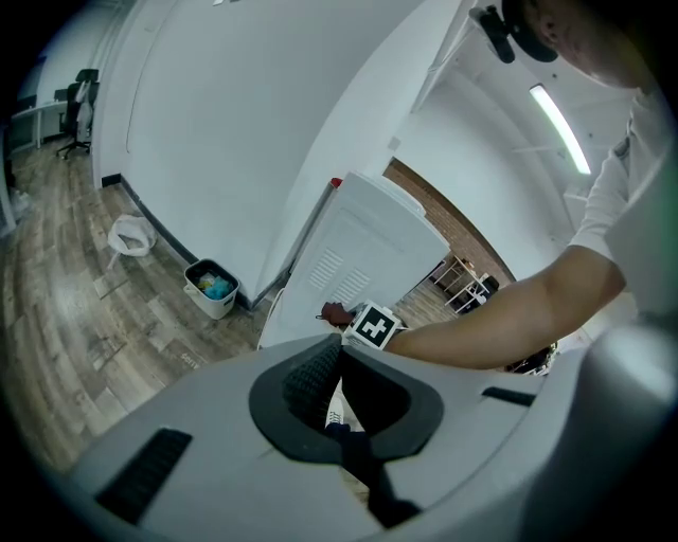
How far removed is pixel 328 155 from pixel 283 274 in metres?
0.833

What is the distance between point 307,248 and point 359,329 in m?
0.232

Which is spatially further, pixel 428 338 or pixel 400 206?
pixel 400 206

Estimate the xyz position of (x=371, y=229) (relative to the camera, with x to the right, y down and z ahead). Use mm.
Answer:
(67, -78, 329)

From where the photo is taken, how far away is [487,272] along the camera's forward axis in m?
2.652

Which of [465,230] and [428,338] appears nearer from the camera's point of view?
[428,338]

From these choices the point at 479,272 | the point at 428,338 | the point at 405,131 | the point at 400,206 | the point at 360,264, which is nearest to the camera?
the point at 428,338

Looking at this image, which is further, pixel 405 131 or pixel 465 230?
pixel 465 230

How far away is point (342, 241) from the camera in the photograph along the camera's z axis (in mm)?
360

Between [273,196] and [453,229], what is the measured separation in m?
3.098

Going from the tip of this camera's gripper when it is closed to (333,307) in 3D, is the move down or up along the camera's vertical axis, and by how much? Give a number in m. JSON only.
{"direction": "down", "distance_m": 0.056}

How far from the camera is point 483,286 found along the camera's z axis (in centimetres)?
239.0

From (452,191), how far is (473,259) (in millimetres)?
1446

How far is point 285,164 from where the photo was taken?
42.1 cm

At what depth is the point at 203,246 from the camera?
66.4 cm

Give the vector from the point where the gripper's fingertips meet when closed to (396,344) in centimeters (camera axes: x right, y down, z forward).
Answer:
(10.3, 9.9, 17.1)

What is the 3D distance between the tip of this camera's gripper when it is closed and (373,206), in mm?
269

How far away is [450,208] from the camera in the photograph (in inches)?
93.11

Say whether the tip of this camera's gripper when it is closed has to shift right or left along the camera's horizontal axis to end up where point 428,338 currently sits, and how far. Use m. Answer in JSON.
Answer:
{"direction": "right", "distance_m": 0.156}

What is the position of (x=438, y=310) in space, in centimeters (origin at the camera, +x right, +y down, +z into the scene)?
(155.2, 70.6, 224.3)

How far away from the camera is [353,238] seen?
1.147 feet

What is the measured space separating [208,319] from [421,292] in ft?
8.437

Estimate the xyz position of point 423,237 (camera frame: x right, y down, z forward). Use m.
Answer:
(0.172, -0.058, 0.305)

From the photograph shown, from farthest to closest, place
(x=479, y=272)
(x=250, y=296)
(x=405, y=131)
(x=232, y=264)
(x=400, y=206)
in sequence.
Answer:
(x=479, y=272), (x=405, y=131), (x=250, y=296), (x=232, y=264), (x=400, y=206)

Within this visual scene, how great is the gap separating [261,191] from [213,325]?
2.183 ft

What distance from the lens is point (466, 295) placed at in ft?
9.342

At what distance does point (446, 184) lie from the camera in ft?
7.072
